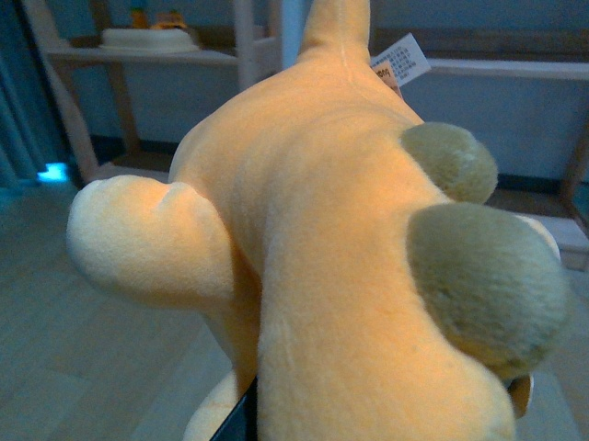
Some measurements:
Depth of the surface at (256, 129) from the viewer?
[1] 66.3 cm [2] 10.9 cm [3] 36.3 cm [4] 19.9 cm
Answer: [2]
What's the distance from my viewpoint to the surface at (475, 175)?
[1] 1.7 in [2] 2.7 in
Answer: [2]
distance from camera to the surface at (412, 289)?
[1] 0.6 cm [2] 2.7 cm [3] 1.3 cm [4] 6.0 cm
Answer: [4]
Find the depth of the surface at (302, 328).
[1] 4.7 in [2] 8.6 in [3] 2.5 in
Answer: [3]
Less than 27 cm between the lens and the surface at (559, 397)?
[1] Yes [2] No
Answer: [2]
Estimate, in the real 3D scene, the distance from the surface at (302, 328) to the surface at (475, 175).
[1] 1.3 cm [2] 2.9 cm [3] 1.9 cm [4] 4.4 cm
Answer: [4]
